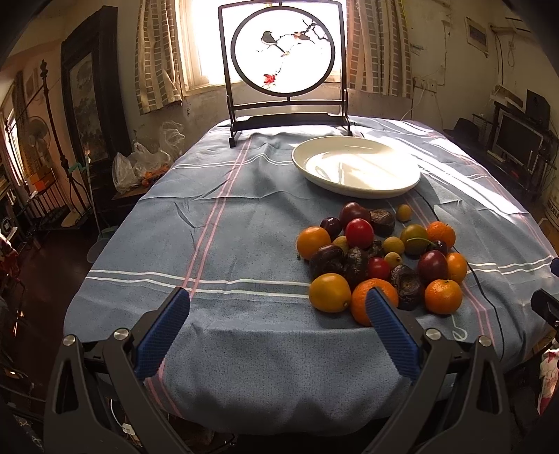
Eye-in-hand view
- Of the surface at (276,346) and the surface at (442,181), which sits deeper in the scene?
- the surface at (442,181)
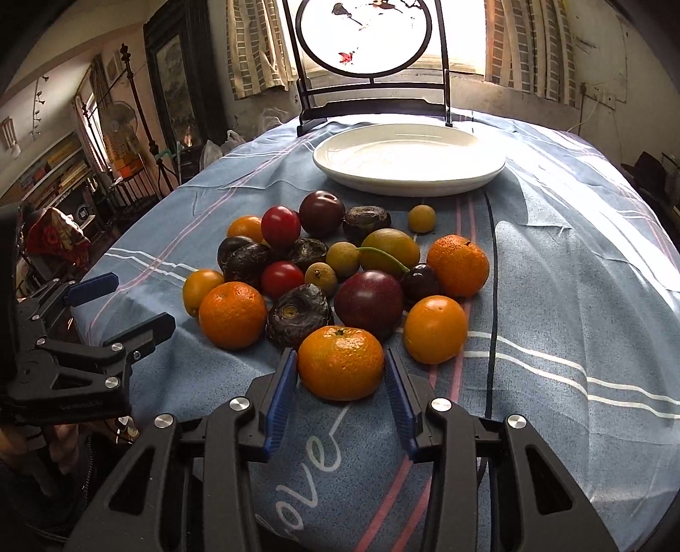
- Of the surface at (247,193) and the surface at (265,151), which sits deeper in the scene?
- the surface at (265,151)
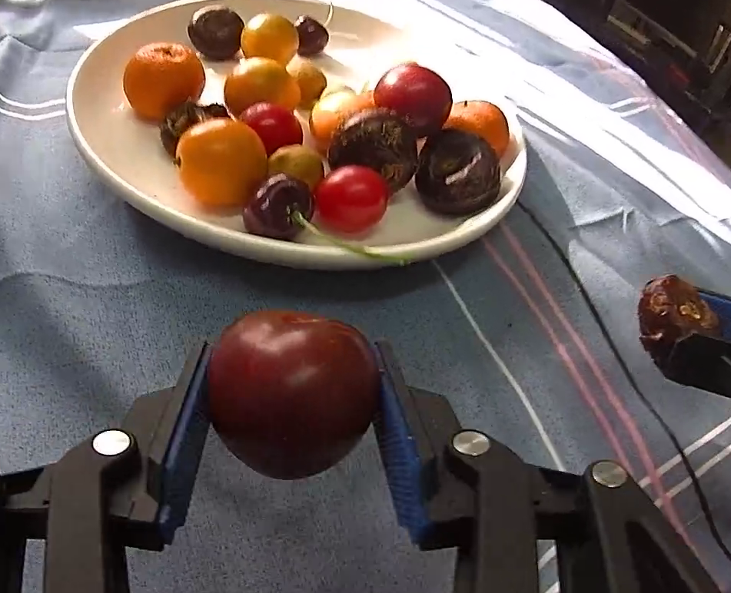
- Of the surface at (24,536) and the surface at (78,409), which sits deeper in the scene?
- the surface at (78,409)
